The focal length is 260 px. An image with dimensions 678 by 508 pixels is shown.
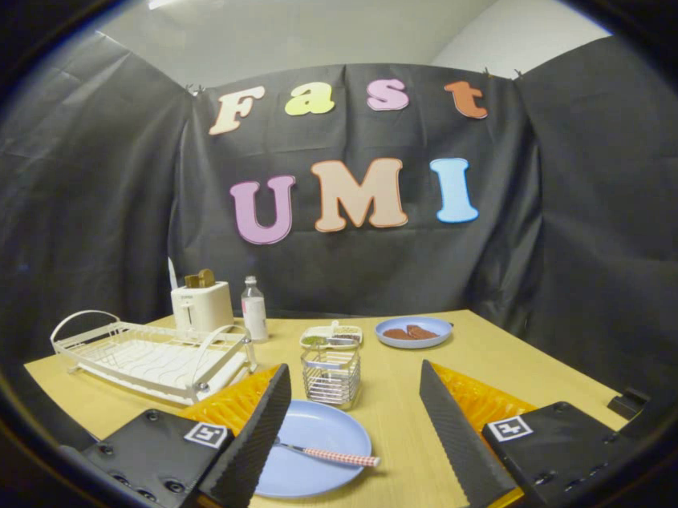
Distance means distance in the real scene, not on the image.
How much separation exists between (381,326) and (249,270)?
645 millimetres

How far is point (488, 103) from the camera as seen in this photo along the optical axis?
0.876 meters

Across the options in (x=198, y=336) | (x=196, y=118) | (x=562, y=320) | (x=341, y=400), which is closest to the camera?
(x=341, y=400)

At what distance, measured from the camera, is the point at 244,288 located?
106.5 centimetres

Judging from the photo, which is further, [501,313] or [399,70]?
[399,70]

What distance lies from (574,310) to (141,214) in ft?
5.786

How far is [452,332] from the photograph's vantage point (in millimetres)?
604

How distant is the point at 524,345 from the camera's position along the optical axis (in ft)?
1.483

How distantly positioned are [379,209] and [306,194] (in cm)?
30.1

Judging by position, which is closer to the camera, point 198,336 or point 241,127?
point 198,336

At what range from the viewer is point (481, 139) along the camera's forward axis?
882mm

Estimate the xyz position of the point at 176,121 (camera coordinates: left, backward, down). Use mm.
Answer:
(875, -1021, -815)

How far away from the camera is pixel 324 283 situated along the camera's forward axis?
3.322 ft

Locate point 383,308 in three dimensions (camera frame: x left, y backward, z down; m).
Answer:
(-0.170, -0.971, 0.236)

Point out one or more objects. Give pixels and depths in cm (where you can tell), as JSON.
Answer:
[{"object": "white dish rack", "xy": [156, 359], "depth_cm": 45.2}, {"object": "small lidded dish", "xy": [331, 336], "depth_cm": 63.4}, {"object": "wire basket", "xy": [330, 375]}, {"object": "wooden table", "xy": [400, 463]}, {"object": "light blue plate", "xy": [319, 435], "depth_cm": 25.2}, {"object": "white toaster", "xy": [201, 304], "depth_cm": 60.9}]

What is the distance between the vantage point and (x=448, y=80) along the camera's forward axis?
91.1 cm

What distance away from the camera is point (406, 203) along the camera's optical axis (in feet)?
3.139

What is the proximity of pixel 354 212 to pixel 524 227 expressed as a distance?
0.673 m
